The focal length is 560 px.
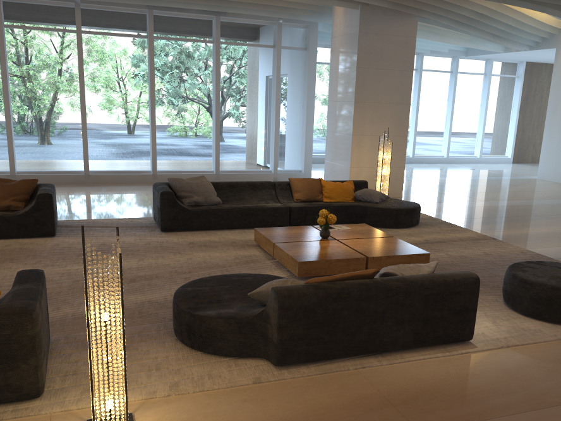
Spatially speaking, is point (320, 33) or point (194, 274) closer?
point (194, 274)

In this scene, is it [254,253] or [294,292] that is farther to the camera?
[254,253]

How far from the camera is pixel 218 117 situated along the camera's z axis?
41.1 ft

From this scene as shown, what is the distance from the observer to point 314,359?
154 inches

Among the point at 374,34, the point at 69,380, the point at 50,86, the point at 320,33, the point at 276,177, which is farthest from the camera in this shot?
the point at 320,33

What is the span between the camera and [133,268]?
238 inches

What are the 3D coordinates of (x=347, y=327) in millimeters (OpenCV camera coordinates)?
(478, 828, 3924)

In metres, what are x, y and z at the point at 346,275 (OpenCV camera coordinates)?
(0.48, 0.47, 4.02)

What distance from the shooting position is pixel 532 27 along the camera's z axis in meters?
14.3

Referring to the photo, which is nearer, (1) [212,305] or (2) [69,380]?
(2) [69,380]

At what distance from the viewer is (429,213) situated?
32.5 feet

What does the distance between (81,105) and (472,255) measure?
8.30 metres

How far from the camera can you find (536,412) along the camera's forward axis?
338 centimetres

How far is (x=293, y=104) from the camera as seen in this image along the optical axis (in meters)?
13.3

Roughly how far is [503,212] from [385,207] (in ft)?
10.3

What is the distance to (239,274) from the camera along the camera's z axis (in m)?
4.92

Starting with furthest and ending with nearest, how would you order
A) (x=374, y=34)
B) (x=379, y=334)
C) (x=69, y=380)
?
(x=374, y=34), (x=379, y=334), (x=69, y=380)

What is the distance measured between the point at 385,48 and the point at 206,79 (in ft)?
13.1

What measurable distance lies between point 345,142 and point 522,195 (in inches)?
176

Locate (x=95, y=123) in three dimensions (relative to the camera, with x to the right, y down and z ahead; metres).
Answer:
(-3.85, -1.79, 11.92)

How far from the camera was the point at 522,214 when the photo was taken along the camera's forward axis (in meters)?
10.1

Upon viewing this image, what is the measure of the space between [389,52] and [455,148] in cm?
955

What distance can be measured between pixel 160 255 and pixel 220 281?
2.13 meters
